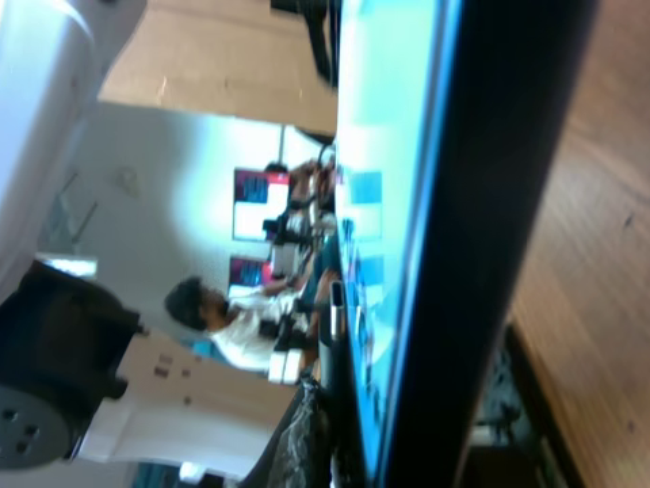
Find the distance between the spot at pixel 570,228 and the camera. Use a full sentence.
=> From where the picture was taken, the spot at pixel 570,228 is about 0.379 metres away.
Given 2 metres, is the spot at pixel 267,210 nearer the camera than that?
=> No.
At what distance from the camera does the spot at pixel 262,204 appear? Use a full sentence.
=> The spot at pixel 262,204 lies at roughly 3.786 metres from the camera.
